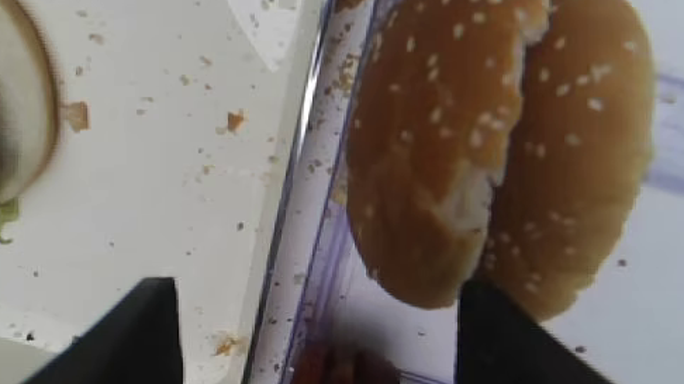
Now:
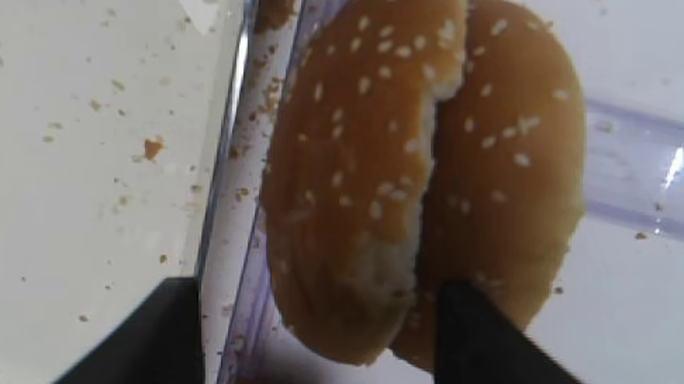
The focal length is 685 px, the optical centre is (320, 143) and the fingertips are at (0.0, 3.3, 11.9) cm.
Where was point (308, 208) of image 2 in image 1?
[404, 147]
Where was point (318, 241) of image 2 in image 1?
[415, 174]
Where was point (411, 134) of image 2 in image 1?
[507, 69]
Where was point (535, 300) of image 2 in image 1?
[606, 241]
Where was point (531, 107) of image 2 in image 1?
[602, 57]
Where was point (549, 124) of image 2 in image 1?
[620, 71]
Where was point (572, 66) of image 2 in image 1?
[639, 21]
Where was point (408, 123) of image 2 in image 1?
[504, 59]
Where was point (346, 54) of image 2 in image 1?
[438, 7]
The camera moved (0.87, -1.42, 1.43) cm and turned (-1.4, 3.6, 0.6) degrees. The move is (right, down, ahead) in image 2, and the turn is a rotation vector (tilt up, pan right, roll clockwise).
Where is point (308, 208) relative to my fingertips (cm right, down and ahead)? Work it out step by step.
In image 1: (404, 147)
Lens distortion: small
Without the rotation = (404, 147) rotated by (1.4, -3.6, -0.6) degrees = (361, 130)
Disparity in y = 130 - 208 = -78 px
Pixels from centre = 130 - 143 = -13 px
Depth = (focal length * move down - pixels from centre * move ahead) / disparity = (685 * (-1.42) - (-13) * 1.43) / (-78) = (-972.7 - (-18.59)) / (-78) = -954.11 / (-78) = 12.2 cm
Right of the camera = (x - centre x) * depth / focal length = (308 - 320) * 12.2 / 685 = -0.2 cm
Down from the camera = (y - centre y) * depth / focal length = (208 - 143) * 12.2 / 685 = 1.2 cm
Offset = (right, down, depth) - fingertips = (-0.2, 1.2, 12.2) - (0.0, 3.3, 11.9) = (-0.2, -2.1, 0.3) cm
Between the fingers? no
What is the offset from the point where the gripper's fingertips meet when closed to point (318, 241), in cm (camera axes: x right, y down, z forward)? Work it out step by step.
In image 1: (415, 174)
Lens distortion: small
Without the rotation = (415, 174) rotated by (1.4, -3.6, -0.6) degrees = (372, 156)
Disparity in y = 156 - 241 = -85 px
Pixels from centre = 156 - 143 = 13 px
Depth = (focal length * move down - pixels from centre * move ahead) / disparity = (685 * (-1.42) - 13 * 1.43) / (-85) = (-972.7 - 18.59) / (-85) = -991.29 / (-85) = 11.7 cm
Right of the camera = (x - centre x) * depth / focal length = (318 - 320) * 11.7 / 685 = 0.0 cm
Down from the camera = (y - centre y) * depth / focal length = (241 - 143) * 11.7 / 685 = 1.7 cm
Offset = (right, down, depth) - fingertips = (0.0, 1.7, 11.7) - (0.0, 3.3, 11.9) = (0.0, -1.6, -0.2) cm
Between the fingers? maybe
